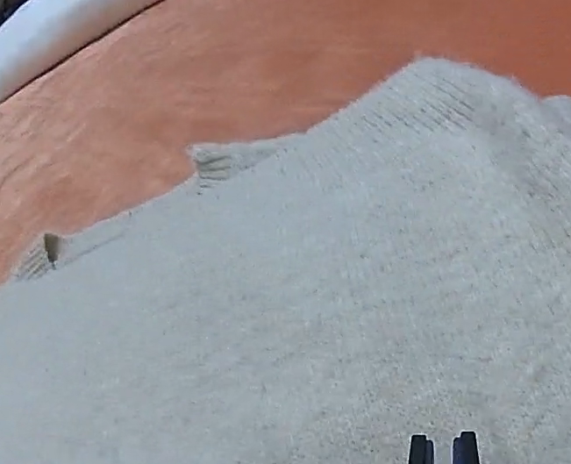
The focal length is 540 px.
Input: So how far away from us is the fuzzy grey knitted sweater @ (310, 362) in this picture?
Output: approx. 16.2 cm
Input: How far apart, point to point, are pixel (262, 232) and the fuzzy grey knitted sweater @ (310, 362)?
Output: approx. 7.3 cm
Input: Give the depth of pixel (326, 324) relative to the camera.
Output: approx. 16.9 cm
